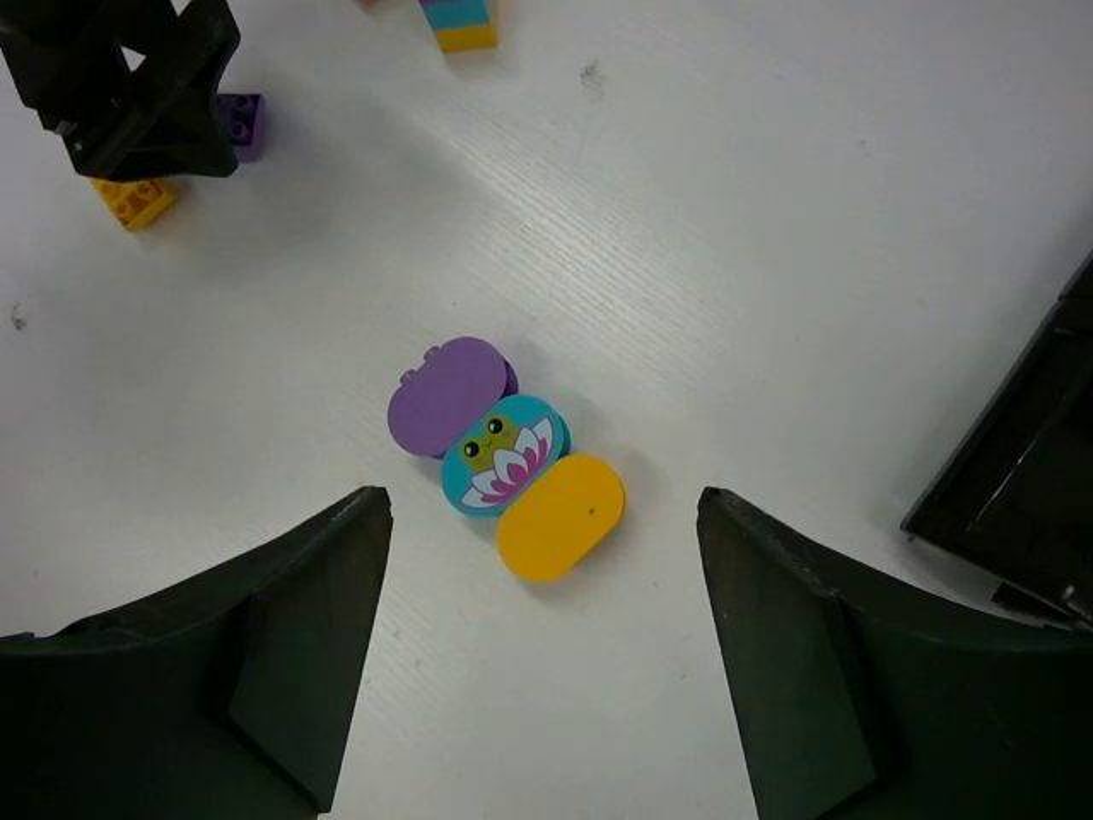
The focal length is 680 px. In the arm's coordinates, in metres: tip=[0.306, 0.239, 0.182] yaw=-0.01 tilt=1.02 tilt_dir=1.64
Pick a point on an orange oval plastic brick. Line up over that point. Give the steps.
Orange oval plastic brick: pixel (574, 503)
Spot straight below the gripper: (591, 510)
Gap right in the image: about -0.007 m
Gap up in the image: about 0.004 m
Image right, in the arm's axes = (cos(yaw), sin(yaw)) = (cos(-0.01), sin(-0.01)) = (1.000, -0.010)
Image up, in the arm's axes = (-sin(yaw), cos(yaw)) = (0.010, 1.000)
Move = gap right * image right + gap up * image up = -0.007 * (1.000, -0.010) + 0.004 * (0.010, 1.000) = (-0.007, 0.004) m
Target = tip + move = (0.306, 0.239) + (-0.007, 0.004) = (0.299, 0.243) m
Length of the move = sqrt((-0.007)^2 + 0.004^2) = 0.008 m
Lined up already (within 0.02 m)? 0.008 < 0.02, so yes
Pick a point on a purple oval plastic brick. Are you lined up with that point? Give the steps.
Purple oval plastic brick: pixel (465, 376)
Spot straight below the gripper: (591, 510)
Gap right in the image: about -0.057 m
Gap up in the image: about 0.060 m
Image right, in the arm's axes = (cos(yaw), sin(yaw)) = (cos(-0.01), sin(-0.01)) = (1.000, -0.010)
Image up, in the arm's axes = (-sin(yaw), cos(yaw)) = (0.010, 1.000)
Move = gap right * image right + gap up * image up = -0.057 * (1.000, -0.010) + 0.060 * (0.010, 1.000) = (-0.056, 0.061) m
Target = tip + move = (0.306, 0.239) + (-0.056, 0.061) = (0.250, 0.300) m
Length of the move = sqrt((-0.056)^2 + 0.061^2) = 0.083 m
Lined up (within 0.02 m)? 0.083 >= 0.02, so no
